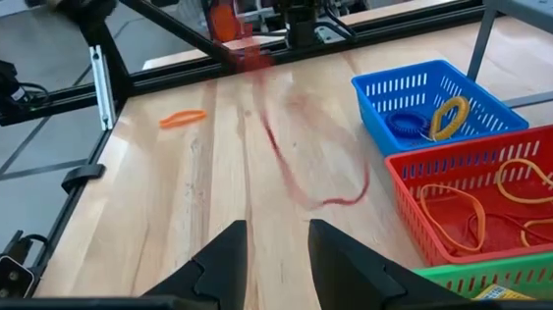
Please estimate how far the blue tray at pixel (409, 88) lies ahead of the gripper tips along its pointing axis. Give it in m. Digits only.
0.319
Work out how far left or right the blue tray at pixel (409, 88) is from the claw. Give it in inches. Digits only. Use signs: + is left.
-7.7
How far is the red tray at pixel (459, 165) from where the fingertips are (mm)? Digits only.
255
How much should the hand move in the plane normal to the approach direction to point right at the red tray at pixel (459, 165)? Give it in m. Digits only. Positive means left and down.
-0.182, 0.034
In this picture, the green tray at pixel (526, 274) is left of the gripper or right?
right
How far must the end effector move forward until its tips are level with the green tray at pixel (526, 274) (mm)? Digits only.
69
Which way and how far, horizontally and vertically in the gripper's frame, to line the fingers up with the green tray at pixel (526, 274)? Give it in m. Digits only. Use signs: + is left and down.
-0.167, 0.071
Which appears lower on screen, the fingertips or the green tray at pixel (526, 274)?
the green tray at pixel (526, 274)
